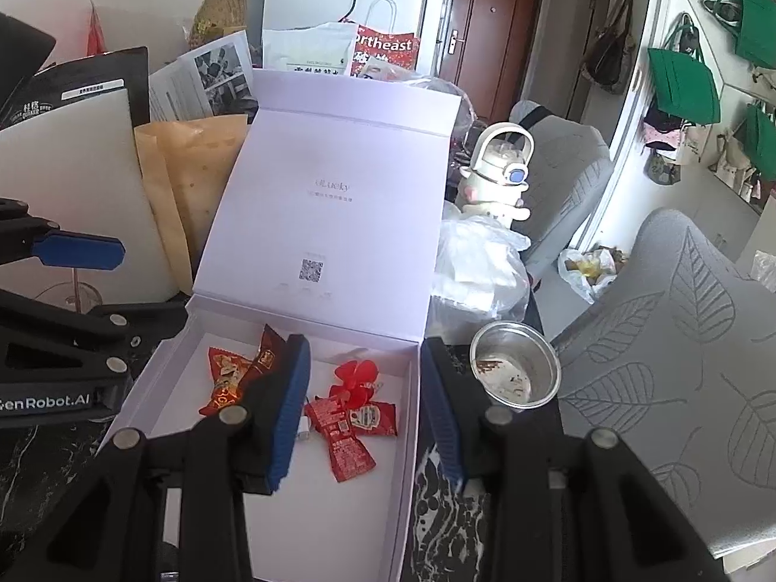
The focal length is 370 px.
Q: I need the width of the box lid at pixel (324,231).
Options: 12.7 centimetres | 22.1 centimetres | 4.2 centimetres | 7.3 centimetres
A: 22.1 centimetres
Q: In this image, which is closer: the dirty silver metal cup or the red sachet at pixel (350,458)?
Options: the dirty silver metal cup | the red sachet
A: the red sachet
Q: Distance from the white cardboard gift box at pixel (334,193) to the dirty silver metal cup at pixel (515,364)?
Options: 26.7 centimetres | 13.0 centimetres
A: 26.7 centimetres
